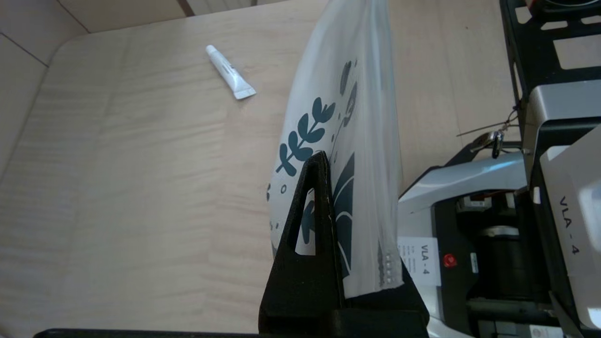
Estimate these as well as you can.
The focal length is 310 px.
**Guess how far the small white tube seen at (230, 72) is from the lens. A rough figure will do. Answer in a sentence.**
In this image, the depth of the small white tube seen at (230, 72) is roughly 28 cm.

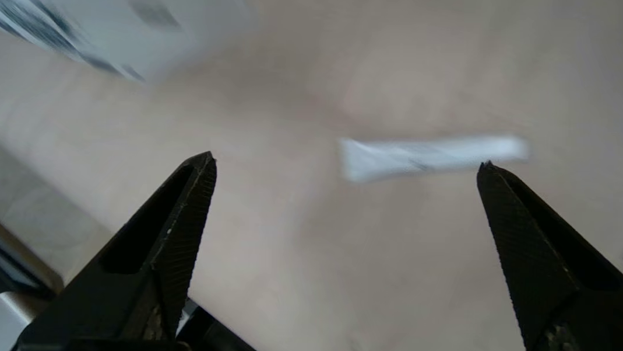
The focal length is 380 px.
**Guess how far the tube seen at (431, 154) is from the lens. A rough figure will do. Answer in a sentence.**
In this image, the depth of the tube seen at (431, 154) is roughly 16 cm.

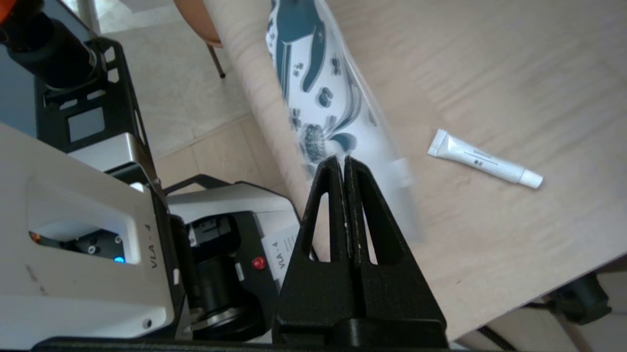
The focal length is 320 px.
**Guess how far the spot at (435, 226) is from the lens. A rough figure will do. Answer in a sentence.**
In this image, the depth of the spot at (435, 226) is roughly 22 cm.

